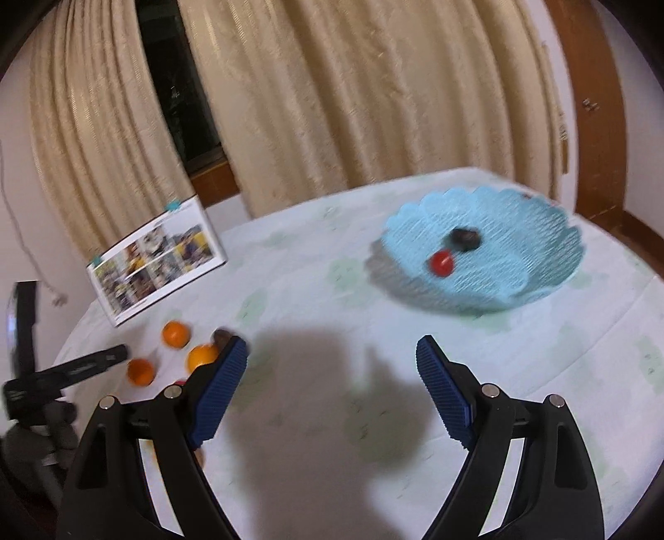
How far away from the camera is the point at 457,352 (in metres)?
0.179

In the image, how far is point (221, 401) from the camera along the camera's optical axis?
0.080 m

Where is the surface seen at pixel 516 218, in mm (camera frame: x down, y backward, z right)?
(-69, -254, 236)

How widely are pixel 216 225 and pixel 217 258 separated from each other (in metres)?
0.434

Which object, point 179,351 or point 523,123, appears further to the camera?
point 523,123

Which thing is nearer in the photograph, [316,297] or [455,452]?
[455,452]

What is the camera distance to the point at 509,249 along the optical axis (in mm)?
250

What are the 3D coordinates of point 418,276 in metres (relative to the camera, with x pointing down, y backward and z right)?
(0.003, -0.194, 0.070)

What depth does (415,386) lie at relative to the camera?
169mm

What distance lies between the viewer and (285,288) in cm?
32.8

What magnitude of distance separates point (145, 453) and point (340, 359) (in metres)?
0.227

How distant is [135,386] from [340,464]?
0.932 ft

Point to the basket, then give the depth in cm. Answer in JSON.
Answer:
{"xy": [519, 270], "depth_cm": 22.0}

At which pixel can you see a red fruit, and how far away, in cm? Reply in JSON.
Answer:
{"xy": [441, 263], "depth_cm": 24.1}

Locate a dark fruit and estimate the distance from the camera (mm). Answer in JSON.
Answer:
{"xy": [465, 239], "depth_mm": 259}

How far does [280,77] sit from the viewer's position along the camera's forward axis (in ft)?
1.612

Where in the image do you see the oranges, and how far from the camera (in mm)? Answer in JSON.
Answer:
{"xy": [176, 334], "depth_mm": 273}

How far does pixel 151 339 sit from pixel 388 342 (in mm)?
347

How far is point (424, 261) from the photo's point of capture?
0.269 metres

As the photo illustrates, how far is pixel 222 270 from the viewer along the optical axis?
0.431 m

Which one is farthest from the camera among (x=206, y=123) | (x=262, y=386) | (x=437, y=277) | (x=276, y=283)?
(x=206, y=123)
